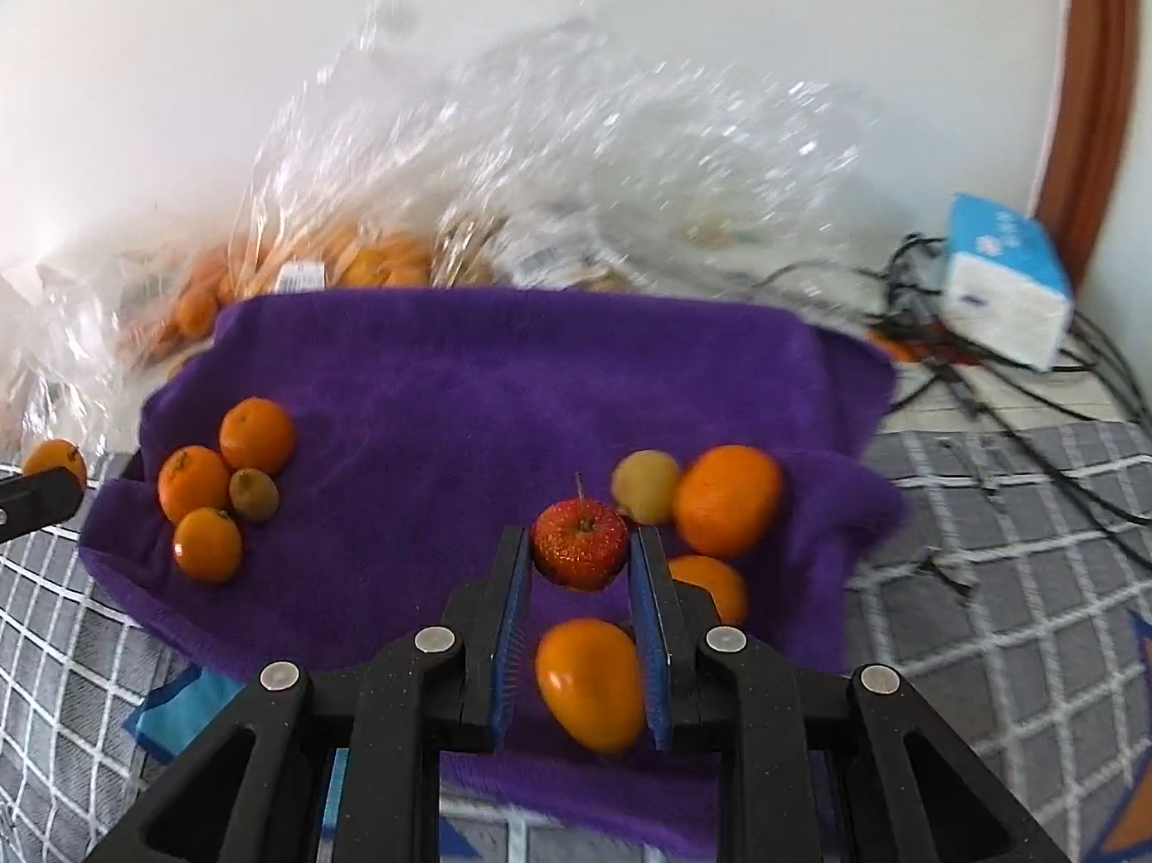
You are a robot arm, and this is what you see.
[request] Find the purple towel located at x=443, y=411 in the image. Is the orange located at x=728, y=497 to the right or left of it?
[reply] Right
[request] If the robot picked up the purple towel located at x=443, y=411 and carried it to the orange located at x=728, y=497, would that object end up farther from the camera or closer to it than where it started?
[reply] Closer
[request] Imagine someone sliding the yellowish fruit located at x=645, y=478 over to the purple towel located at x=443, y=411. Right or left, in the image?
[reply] Left
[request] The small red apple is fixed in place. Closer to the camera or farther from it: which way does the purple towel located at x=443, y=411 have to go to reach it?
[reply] Closer
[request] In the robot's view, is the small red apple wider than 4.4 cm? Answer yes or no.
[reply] No
